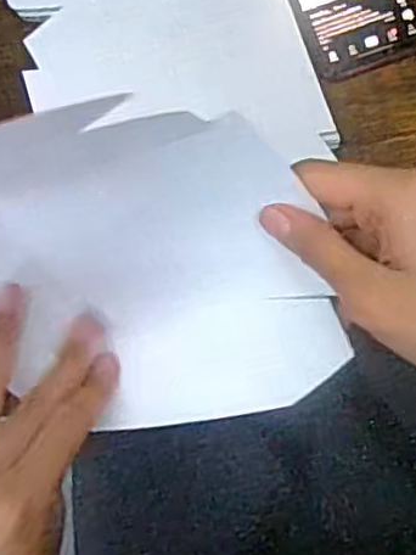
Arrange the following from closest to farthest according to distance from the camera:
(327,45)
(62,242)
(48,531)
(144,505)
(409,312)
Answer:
1. (409,312)
2. (48,531)
3. (62,242)
4. (144,505)
5. (327,45)

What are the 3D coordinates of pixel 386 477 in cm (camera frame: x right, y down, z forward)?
(9.6, 10.7, 40.9)

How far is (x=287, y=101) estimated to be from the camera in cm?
47.4

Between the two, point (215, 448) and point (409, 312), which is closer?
point (409, 312)

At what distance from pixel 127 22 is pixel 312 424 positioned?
287 millimetres

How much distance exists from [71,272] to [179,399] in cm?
8.0

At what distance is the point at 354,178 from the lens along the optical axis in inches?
10.92

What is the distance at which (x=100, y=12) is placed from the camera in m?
0.50

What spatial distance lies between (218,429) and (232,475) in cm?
2.5

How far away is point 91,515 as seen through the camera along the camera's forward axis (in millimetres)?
396

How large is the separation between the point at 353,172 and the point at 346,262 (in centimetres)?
3.4

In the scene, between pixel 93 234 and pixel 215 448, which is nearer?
pixel 93 234

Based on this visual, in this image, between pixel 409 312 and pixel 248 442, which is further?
pixel 248 442

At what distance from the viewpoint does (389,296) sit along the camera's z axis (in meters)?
0.27

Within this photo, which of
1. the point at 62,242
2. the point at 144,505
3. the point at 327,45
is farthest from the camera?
the point at 327,45

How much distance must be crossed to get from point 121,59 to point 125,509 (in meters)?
0.28

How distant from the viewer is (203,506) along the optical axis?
0.40 meters

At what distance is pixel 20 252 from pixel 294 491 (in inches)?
7.64

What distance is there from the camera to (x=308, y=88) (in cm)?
47.5

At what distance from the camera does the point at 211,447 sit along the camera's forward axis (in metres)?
0.41

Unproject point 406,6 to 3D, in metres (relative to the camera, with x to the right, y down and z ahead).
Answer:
(0.132, -0.180, 0.473)

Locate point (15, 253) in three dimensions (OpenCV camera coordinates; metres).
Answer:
(-0.085, -0.011, 0.341)

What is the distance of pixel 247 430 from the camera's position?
41.6 centimetres
